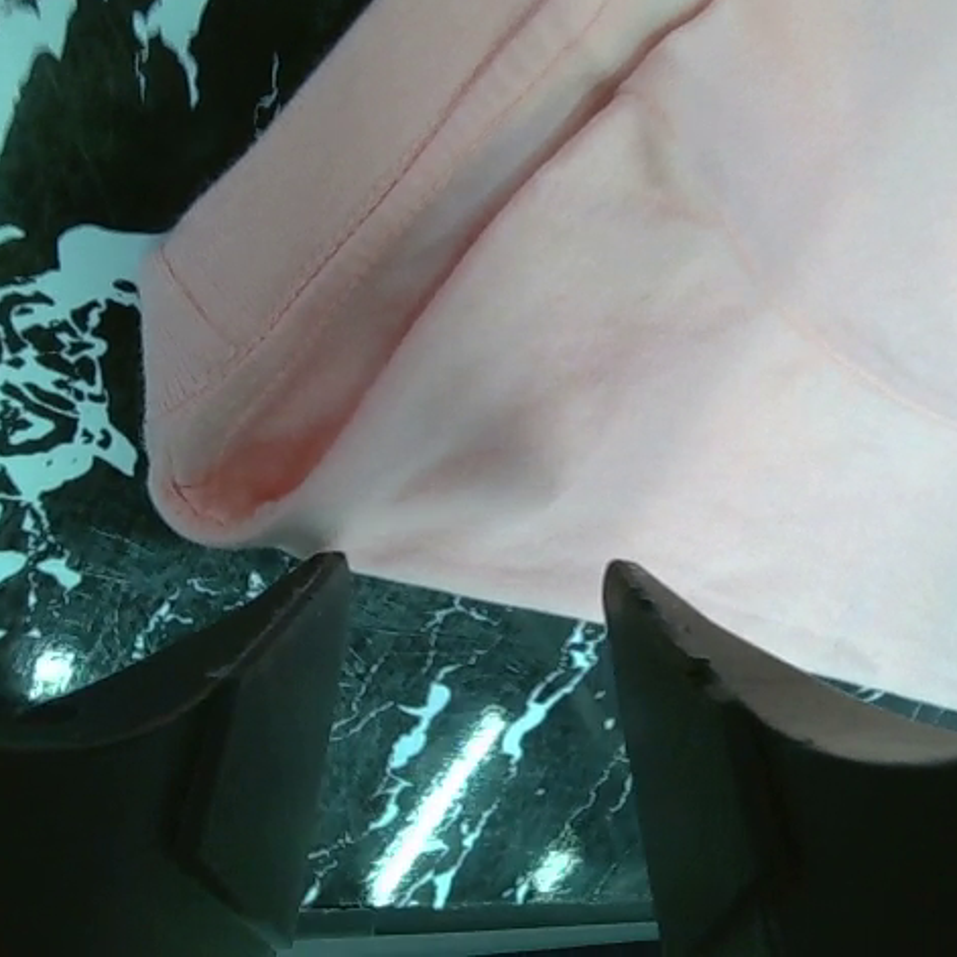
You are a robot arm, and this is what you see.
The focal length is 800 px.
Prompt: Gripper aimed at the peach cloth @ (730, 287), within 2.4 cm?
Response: No.

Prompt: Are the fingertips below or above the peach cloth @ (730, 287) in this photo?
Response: Below.

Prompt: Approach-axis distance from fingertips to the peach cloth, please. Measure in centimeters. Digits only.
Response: 5.9

